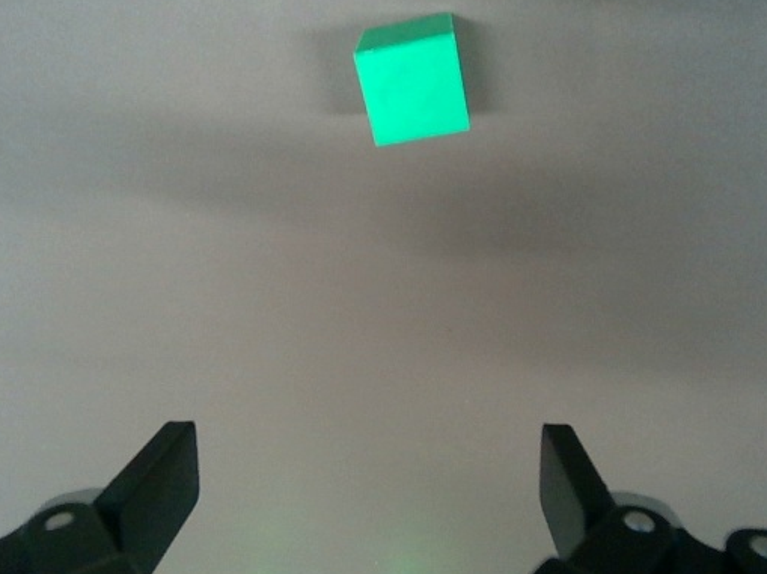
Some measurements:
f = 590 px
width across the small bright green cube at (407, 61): 3.4 centimeters.
